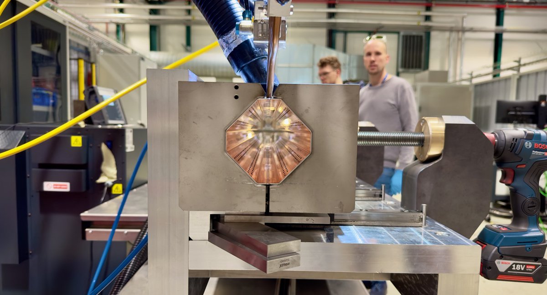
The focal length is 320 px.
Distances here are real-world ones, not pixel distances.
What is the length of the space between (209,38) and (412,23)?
3354 mm

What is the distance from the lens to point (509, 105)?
324 centimetres

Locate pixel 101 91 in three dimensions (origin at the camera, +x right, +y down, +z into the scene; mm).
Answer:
(-875, -285, 1611)

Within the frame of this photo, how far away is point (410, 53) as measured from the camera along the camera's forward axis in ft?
17.3

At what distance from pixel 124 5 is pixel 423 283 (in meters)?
4.87

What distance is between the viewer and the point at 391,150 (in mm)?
1672

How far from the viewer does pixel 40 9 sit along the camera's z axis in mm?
1675

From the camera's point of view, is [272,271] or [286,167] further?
[286,167]

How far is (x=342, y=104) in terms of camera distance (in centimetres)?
45

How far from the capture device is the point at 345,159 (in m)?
0.46

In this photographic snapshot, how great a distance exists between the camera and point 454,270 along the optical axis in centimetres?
49

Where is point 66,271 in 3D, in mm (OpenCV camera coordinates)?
(-941, 565, 1438)

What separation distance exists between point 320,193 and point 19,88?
1778mm

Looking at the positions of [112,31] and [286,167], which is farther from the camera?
[112,31]

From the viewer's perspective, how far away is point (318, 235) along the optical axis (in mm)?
517

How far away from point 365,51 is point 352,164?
5.30 feet

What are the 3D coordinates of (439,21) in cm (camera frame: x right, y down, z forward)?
(280, -212, 532)

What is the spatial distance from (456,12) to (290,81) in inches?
134

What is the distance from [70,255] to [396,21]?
5.09 metres

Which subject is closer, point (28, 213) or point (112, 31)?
point (28, 213)

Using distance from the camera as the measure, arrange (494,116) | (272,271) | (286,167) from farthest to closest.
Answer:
(494,116) > (286,167) > (272,271)

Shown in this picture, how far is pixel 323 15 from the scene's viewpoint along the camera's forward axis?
542cm

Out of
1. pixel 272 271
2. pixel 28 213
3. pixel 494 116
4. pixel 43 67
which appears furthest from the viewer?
pixel 494 116
